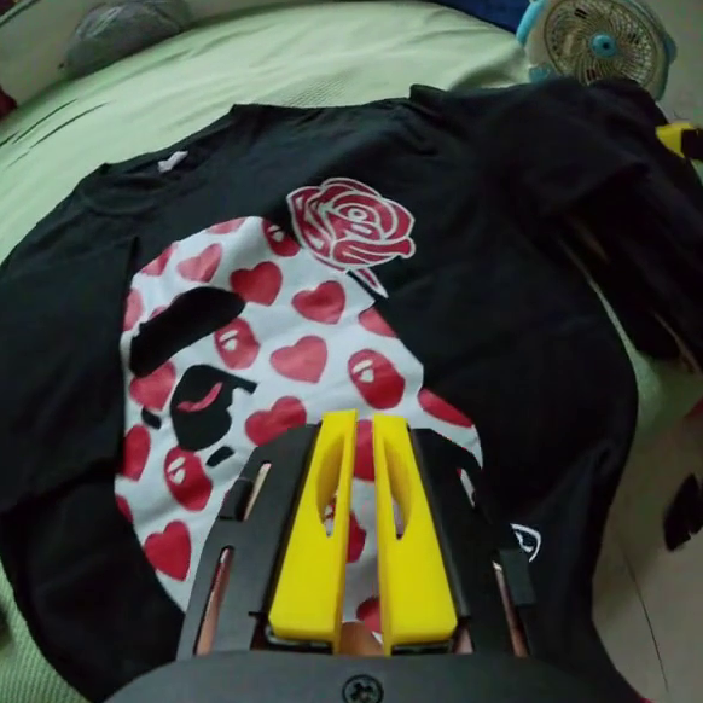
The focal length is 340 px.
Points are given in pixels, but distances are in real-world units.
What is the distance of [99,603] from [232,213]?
36.1cm

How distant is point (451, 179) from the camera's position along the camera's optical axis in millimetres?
333

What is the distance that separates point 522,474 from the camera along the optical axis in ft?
0.73

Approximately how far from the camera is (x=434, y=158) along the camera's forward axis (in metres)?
0.34

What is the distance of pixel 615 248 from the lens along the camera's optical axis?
26.8cm

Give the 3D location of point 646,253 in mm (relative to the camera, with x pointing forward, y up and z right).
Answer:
(245, 112, 271)

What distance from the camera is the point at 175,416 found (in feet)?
0.78

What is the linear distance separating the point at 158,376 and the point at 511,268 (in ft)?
1.04

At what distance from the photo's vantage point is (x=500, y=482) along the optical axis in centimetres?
22.0

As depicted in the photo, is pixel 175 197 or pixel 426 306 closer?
pixel 426 306

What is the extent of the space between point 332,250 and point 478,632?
0.982 ft

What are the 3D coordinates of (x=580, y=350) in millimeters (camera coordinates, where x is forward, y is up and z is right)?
(259, 10, 199)

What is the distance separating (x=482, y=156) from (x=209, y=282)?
0.997 ft

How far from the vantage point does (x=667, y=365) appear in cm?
27.3

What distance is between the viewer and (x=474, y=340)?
0.26 m

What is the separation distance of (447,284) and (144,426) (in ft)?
0.90

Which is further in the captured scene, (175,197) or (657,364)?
(175,197)

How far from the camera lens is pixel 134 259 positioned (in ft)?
0.98

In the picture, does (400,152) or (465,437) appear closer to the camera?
(465,437)

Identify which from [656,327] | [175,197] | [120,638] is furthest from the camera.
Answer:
[175,197]

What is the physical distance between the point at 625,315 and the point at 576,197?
0.412 feet

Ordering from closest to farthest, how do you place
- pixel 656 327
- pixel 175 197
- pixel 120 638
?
pixel 120 638, pixel 656 327, pixel 175 197

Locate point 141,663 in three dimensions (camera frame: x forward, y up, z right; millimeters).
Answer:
(158, -228, -175)
